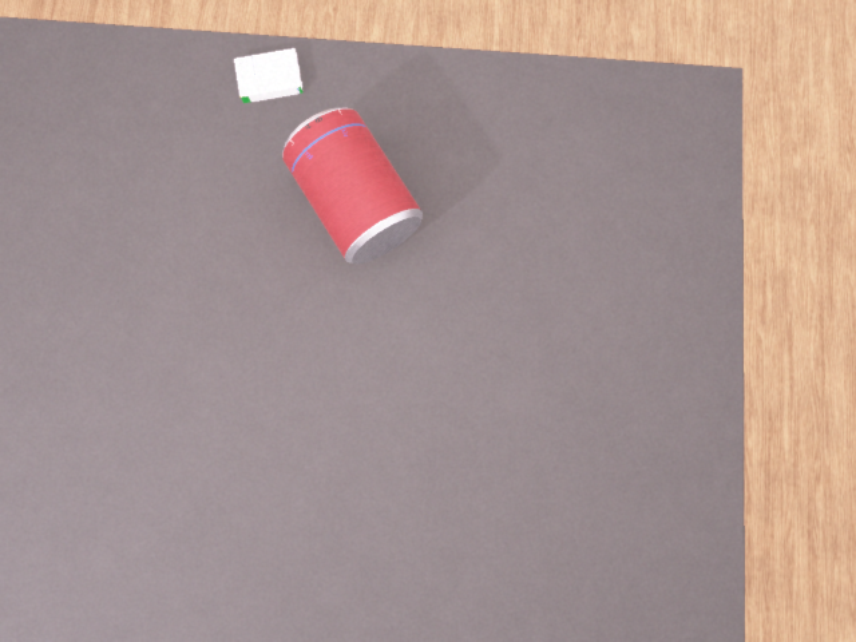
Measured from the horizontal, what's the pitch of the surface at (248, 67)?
approx. 0 degrees
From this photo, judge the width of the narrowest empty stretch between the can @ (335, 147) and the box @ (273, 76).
approx. 59 millimeters
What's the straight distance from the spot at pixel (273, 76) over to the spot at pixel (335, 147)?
approx. 128 millimeters
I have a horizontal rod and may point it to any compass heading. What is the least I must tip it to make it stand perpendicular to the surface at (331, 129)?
approx. 80 degrees
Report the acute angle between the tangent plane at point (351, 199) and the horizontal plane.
approx. 17 degrees
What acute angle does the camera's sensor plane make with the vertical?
approx. 79 degrees
